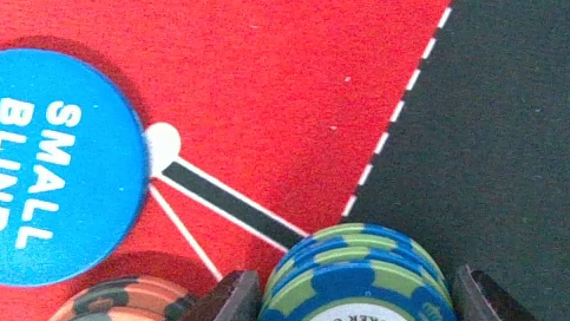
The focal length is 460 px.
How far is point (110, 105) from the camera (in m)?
0.094
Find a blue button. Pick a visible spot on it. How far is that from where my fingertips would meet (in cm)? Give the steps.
Where the fingertips would meet: at (355, 297), depth ≈ 9.5 cm
Blue button: at (60, 159), depth ≈ 9.4 cm
Forward = object depth - fingertip depth = 9.4 - 9.5 = -0.1 cm
Right of the fingertips ≈ -6.1 cm
Down from the fingertips ≈ -2.8 cm
Total distance = √(forward² + right² + down²) = √((-0.1)² + (-6.1)² + (-2.8)²) = 6.7 cm
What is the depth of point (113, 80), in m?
0.097
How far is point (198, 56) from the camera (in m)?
0.098
